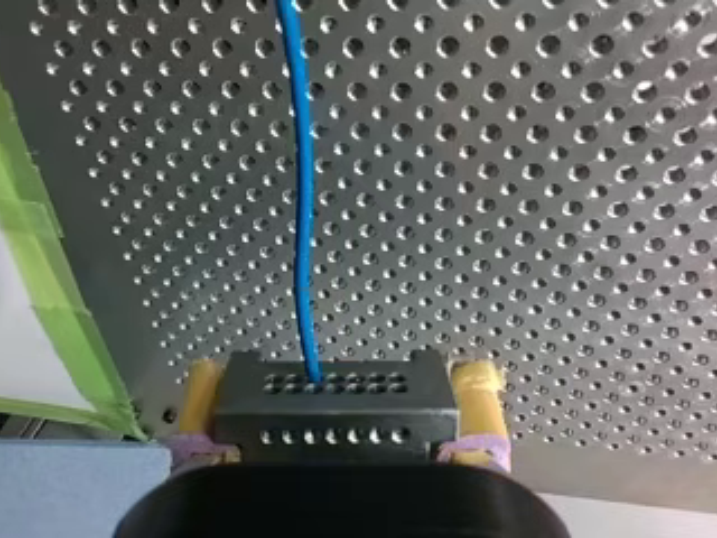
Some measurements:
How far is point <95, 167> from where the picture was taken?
~36.5 cm
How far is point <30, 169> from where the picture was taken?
~37.3 cm
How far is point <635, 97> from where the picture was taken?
~28.8 cm
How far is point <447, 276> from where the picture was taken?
~37.2 cm
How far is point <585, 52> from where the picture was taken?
~27.9 cm
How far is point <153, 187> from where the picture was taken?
~37.0 cm
